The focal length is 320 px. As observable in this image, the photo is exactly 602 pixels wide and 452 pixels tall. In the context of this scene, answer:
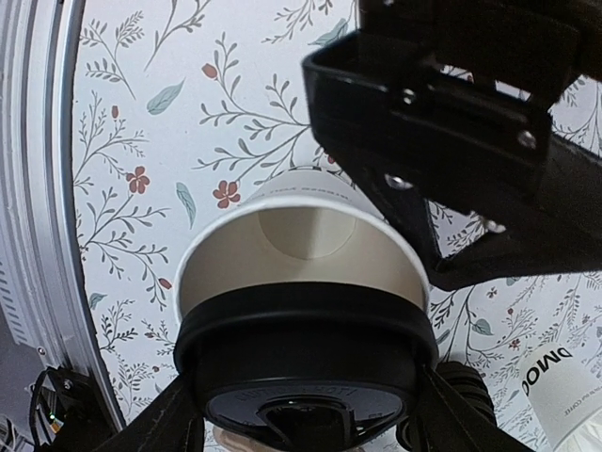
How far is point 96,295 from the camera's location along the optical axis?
0.229 meters

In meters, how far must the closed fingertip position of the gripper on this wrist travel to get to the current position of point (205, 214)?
0.142

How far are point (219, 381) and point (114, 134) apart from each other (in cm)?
18.2

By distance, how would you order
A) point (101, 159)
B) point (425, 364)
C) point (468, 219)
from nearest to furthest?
1. point (425, 364)
2. point (101, 159)
3. point (468, 219)

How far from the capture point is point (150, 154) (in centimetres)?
18.9

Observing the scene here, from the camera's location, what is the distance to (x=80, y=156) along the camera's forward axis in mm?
187

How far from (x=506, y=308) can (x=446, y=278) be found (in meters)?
0.205

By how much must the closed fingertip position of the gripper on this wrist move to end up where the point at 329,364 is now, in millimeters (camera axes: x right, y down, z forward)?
(5, -21, -26)

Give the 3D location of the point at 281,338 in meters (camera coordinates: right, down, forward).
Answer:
(-0.005, 0.026, 0.070)

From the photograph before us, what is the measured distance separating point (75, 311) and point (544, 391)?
17.95 inches

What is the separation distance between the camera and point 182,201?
7.94 inches

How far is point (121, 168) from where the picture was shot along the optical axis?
192mm

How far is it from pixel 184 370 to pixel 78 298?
0.213 meters

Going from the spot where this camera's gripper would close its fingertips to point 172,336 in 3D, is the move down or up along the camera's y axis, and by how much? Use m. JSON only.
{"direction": "down", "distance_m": 0.042}

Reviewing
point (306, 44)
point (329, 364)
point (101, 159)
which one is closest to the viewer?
point (329, 364)

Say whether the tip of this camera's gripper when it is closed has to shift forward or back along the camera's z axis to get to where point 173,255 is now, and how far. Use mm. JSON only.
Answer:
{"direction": "forward", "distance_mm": 123}

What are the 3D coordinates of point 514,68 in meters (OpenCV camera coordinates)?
(0.038, -0.028, 0.044)

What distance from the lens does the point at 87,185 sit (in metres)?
0.195

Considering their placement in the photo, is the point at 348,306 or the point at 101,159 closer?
the point at 348,306

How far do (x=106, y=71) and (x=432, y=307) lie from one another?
0.294 metres

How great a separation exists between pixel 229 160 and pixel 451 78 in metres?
0.159

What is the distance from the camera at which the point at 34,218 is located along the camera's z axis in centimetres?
20.2

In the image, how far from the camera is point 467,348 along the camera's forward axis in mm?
257

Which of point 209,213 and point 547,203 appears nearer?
point 547,203

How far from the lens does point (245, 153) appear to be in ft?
0.627

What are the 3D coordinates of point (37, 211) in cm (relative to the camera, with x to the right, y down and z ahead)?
(-21.6, -1.0, 20.0)

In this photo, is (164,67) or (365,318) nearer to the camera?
(365,318)
